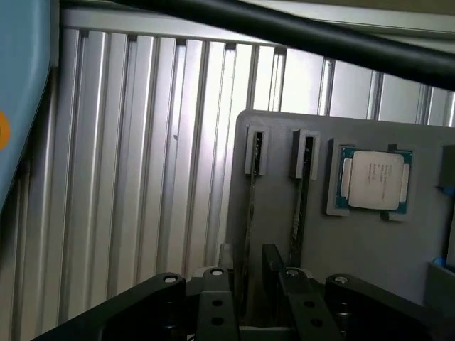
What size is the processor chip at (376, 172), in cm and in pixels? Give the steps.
True size ≈ 4.2 cm
Opposite edges: (373, 209), (378, 152)
Apparent size = √((378 - 373)² + (209 - 152)²) = 57 px
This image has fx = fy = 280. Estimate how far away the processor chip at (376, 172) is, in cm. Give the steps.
Depth = focal length × true size / apparent size = 280 × 4.2 / 57 = 20.6 cm
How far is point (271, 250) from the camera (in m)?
0.141
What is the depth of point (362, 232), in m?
0.220
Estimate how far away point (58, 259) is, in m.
0.236
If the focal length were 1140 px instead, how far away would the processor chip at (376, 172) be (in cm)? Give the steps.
Depth = focal length × true size / apparent size = 1140 × 4.2 / 57 = 84.0 cm
